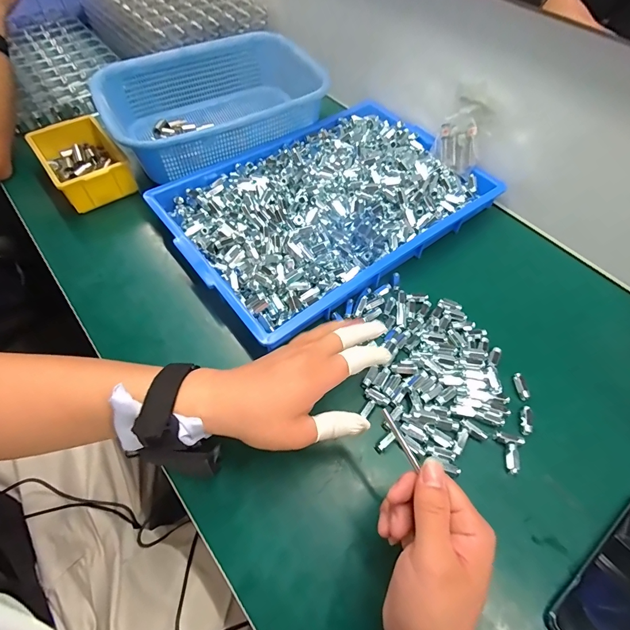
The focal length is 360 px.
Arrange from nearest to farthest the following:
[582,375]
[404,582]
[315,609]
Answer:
[404,582] < [315,609] < [582,375]

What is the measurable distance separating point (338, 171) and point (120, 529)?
548mm

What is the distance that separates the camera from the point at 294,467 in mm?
344

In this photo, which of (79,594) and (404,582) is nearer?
(404,582)

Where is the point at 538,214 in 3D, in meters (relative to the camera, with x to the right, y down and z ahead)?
(0.318, -0.142, 0.508)

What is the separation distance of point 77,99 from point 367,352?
70.6 centimetres

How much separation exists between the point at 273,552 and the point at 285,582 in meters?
0.02

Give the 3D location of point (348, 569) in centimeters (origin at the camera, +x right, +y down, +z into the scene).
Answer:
(2.8, 21.4, 30.1)

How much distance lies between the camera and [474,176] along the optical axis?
53.3 cm

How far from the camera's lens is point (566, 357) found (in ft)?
1.45

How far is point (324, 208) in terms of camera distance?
0.46 meters

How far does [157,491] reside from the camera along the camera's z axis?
0.51 metres

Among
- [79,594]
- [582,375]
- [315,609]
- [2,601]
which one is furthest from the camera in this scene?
[582,375]

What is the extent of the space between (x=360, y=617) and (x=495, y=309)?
383 mm

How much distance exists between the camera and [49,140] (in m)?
0.54

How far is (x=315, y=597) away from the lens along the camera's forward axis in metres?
0.29

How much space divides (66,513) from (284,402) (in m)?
0.34

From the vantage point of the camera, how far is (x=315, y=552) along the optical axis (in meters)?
0.31

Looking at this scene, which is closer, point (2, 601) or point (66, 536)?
point (2, 601)

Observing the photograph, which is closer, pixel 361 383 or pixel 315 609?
pixel 315 609

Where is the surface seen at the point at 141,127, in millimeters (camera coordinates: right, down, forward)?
(-309, -335, 639)

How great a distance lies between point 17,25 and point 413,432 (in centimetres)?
110.2

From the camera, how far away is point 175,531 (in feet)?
1.48
